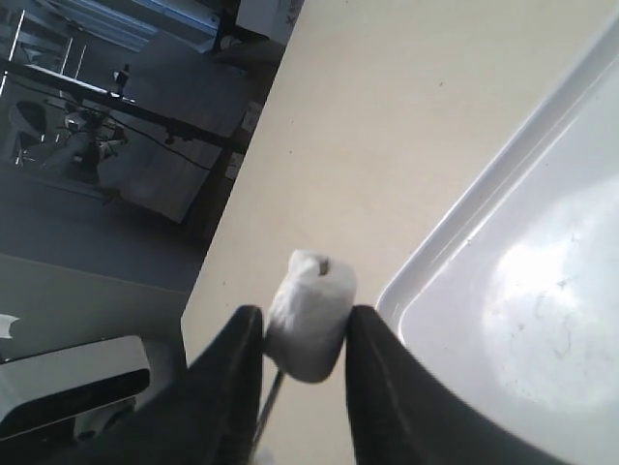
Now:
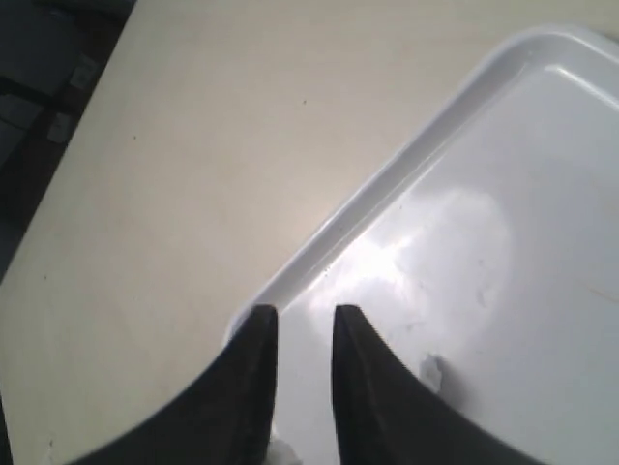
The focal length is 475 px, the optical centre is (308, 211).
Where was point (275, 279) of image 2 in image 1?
[417, 251]
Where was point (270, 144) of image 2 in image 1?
[410, 131]
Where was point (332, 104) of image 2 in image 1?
[469, 80]
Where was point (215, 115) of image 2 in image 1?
[359, 117]
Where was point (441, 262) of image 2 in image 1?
[593, 209]
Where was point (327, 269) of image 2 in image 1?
[469, 237]
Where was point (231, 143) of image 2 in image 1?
[374, 138]
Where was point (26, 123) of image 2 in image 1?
[209, 164]
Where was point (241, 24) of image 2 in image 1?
[380, 31]
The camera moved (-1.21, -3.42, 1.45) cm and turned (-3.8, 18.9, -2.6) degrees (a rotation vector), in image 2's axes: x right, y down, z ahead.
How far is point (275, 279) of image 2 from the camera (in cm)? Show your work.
Same point in image 1: (417, 251)
Lens distortion: small
With the camera's turn undone = (417, 251) rotated by (3.8, -18.9, 2.6) degrees = (257, 220)
Shift in y = 220 - 279 = -59 px
Pixels from centre = 220 - 211 = 9 px
Depth = (focal length * move down - pixels from centre * move ahead) / shift = (475 * (-3.42) - 9 * 1.45) / (-59) = (-1624.5 - 13.05) / (-59) = -1637.55 / (-59) = 27.8 cm
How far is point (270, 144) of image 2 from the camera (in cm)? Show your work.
Same point in image 1: (410, 131)
Lens distortion: small
With the camera's turn undone = (410, 131) rotated by (3.8, -18.9, 2.6) degrees = (256, 101)
Shift in y = 101 - 144 = -43 px
Pixels from centre = 101 - 211 = -110 px
Depth = (focal length * move down - pixels from centre * move ahead) / shift = (475 * (-3.42) - (-110) * 1.45) / (-43) = (-1624.5 - (-159.5)) / (-43) = -1465 / (-43) = 34.1 cm
